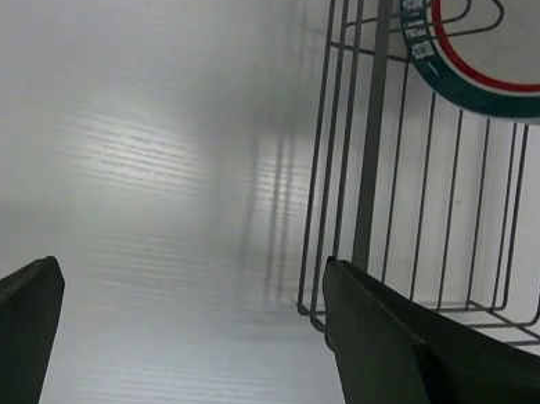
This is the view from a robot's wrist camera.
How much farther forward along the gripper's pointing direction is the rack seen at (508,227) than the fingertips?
208 millimeters.
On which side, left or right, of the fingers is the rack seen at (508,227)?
Right.
